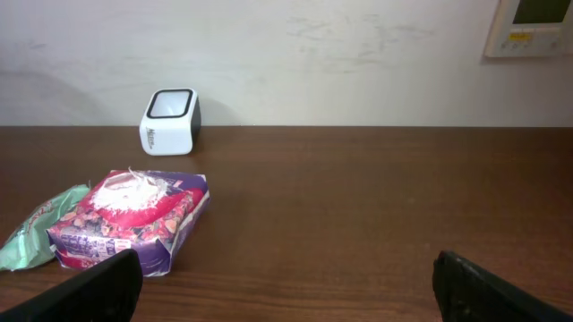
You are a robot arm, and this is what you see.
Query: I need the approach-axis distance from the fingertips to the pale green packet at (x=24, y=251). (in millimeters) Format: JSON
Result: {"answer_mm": 146}
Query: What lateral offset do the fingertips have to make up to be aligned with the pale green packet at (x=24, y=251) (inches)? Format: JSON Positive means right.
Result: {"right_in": -10.0}
